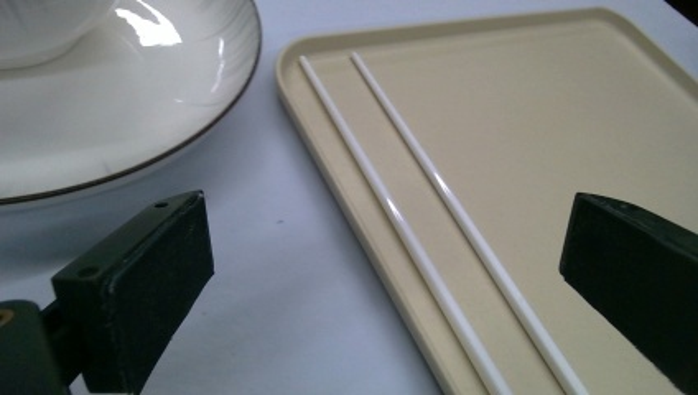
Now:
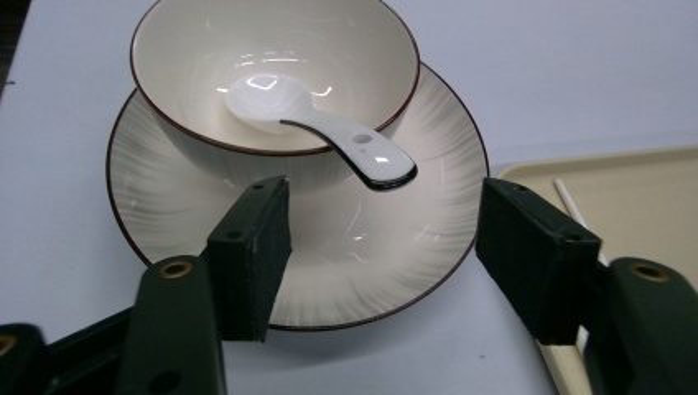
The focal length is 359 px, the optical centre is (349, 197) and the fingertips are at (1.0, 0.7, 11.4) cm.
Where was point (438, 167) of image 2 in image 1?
[215, 44]
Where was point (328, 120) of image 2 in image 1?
out of view
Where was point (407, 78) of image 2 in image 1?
out of view
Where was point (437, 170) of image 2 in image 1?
[213, 48]
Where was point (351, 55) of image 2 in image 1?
out of view
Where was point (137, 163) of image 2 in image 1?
out of view
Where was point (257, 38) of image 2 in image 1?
out of view
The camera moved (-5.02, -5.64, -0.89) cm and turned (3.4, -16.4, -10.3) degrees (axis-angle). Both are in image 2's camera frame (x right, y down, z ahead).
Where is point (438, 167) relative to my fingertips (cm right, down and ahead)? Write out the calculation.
In image 1: (215, 44)
Lens distortion: small
With the camera's turn undone = (215, 44) rotated by (-3.4, 16.4, 10.3) degrees = (350, 65)
Shift in y = 65 - 167 = -102 px
Pixels from centre = 65 - 197 = -132 px
Depth = (focal length · move down - pixels from centre · move ahead) / shift = (359 · (-5.64) - (-132) · (-0.89)) / (-102) = (-2024.76 - 117.48) / (-102) = -2142.24 / (-102) = 21.0 cm
Right of the camera = (x - centre x) · depth / focal length = (438 - 349) · 21.0 / 359 = 5.2 cm
Down from the camera = (y - centre y) · depth / focal length = (167 - 197) · 21.0 / 359 = -1.8 cm
Offset = (right, down, depth) - fingertips = (5.2, -1.8, 21.0) - (1.0, 0.7, 11.4) = (4.2, -2.5, 9.6) cm
Between the fingers? no
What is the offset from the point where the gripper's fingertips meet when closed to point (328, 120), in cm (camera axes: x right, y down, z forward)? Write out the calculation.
In image 1: out of view, so can't triangulate
Estimated depth ≈ 13.0 cm
Right of the camera = (x - centre x) · depth / focal length = (328 - 349) · 13.0 / 359 = -0.8 cm
Down from the camera = (y - centre y) · depth / focal length = (120 - 197) · 13.0 / 359 = -2.8 cm
Offset = (right, down, depth) - fingertips = (-0.8, -2.8, 13.0) - (1.0, 0.7, 11.4) = (-1.8, -3.5, 1.6) cm
Between the fingers? no
